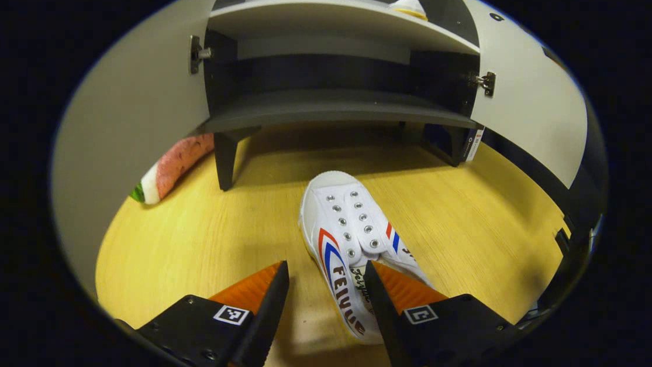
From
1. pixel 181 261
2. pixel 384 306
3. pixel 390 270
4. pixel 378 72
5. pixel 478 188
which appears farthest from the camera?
pixel 378 72

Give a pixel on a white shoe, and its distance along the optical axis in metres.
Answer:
[354,249], 0.151 metres

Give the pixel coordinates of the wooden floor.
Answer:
[233,232]

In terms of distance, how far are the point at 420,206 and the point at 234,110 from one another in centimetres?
29.7

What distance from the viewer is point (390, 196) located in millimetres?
253

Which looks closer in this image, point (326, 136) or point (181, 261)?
point (181, 261)

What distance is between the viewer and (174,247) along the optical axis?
165 mm

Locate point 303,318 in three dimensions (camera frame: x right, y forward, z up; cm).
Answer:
(-2.0, 12.3, -13.4)

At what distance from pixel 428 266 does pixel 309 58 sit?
492 mm

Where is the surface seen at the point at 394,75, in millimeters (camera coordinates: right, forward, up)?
(183, 398, 330)

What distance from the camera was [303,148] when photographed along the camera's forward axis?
1.178 ft

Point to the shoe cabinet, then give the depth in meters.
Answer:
[327, 111], 0.195 meters

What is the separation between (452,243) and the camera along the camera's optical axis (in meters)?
0.182

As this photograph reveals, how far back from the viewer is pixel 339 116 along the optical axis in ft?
0.655

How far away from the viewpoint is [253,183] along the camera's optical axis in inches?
10.75

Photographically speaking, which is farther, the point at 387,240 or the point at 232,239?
the point at 232,239

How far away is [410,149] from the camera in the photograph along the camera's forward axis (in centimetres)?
37.5

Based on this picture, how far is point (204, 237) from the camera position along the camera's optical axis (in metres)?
0.186

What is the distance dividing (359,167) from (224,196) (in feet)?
0.735

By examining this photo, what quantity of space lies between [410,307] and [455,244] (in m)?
0.158
